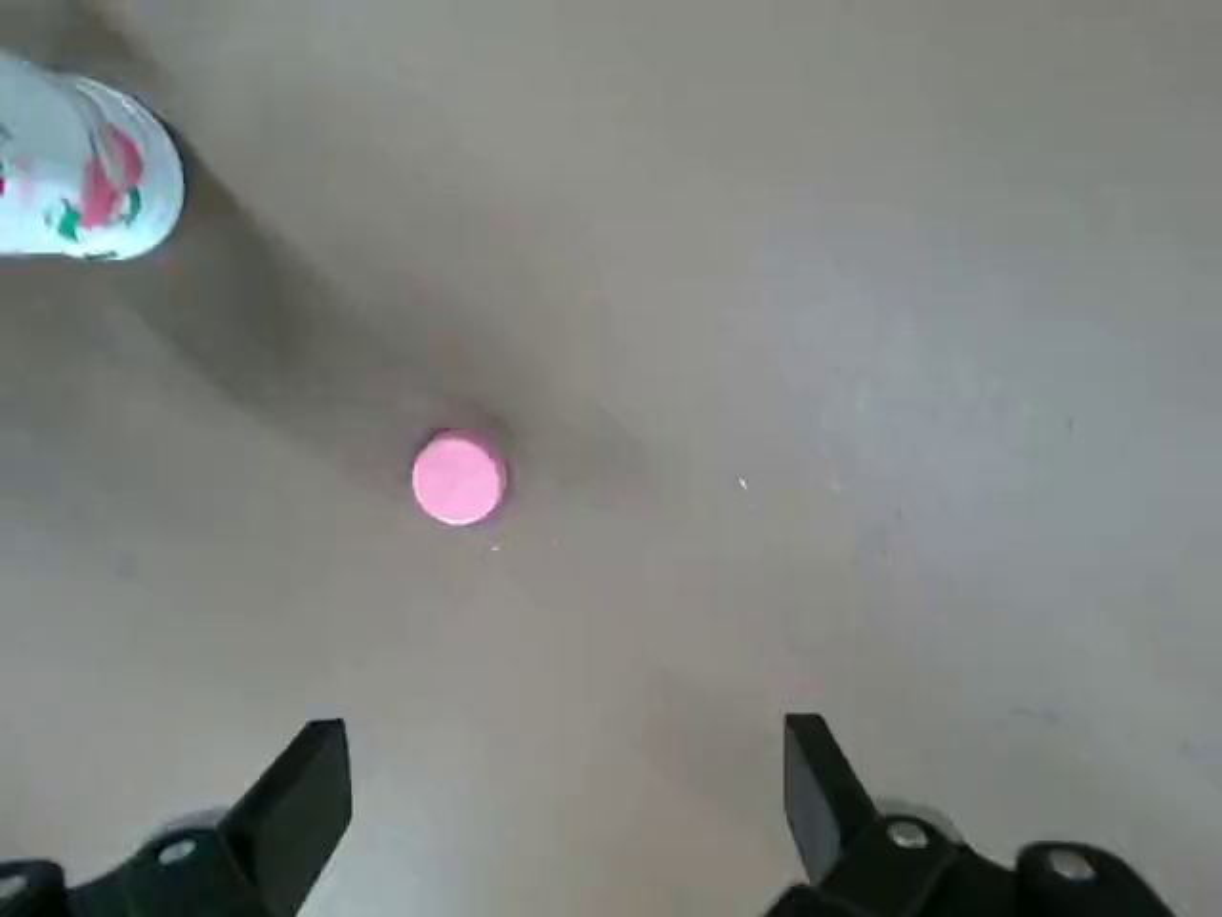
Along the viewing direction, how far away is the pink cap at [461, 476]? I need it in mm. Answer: 321
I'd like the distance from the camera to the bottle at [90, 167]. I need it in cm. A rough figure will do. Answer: 25
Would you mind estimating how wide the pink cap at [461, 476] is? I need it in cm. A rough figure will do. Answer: 4
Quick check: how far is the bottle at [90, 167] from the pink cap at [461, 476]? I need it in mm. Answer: 170
